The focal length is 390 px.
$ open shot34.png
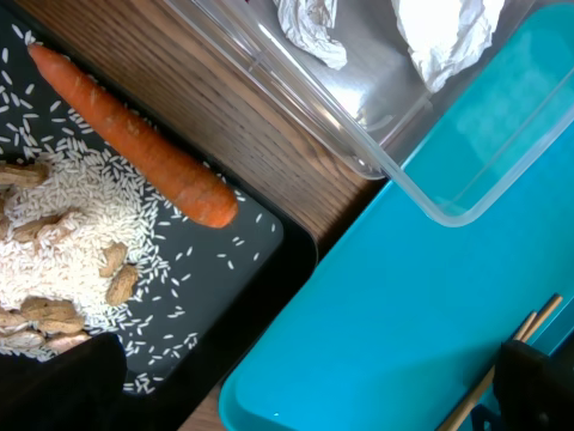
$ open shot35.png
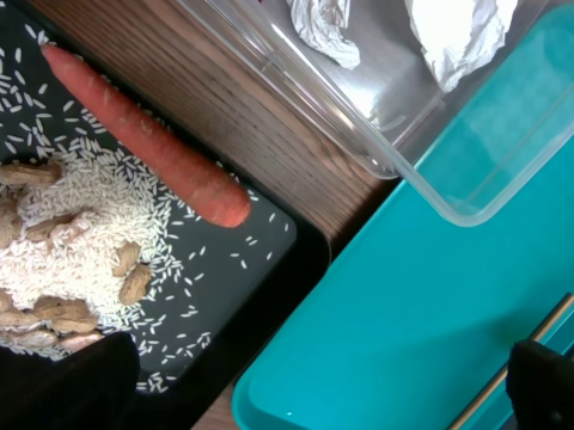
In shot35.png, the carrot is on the left.
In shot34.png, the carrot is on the left.
